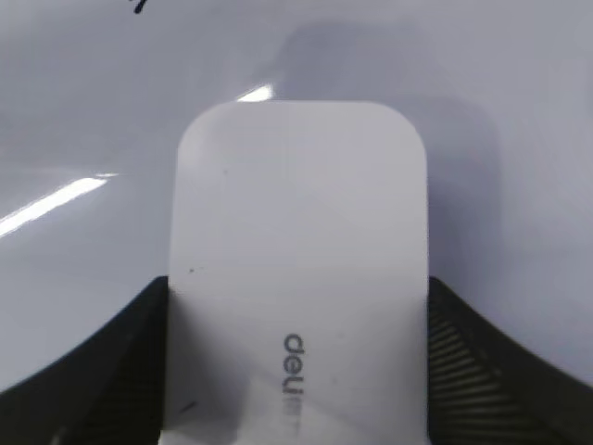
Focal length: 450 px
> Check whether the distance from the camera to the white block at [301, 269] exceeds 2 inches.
yes
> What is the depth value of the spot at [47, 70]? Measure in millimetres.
Around 193 millimetres.
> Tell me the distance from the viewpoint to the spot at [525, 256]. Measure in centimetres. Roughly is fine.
The camera is 14 centimetres from the spot at [525, 256].
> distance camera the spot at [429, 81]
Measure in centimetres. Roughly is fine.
About 16 centimetres from the camera.
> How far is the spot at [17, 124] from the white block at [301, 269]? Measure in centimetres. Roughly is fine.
Around 15 centimetres.
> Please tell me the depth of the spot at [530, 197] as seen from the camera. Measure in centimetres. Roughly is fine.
It's roughly 15 centimetres from the lens.
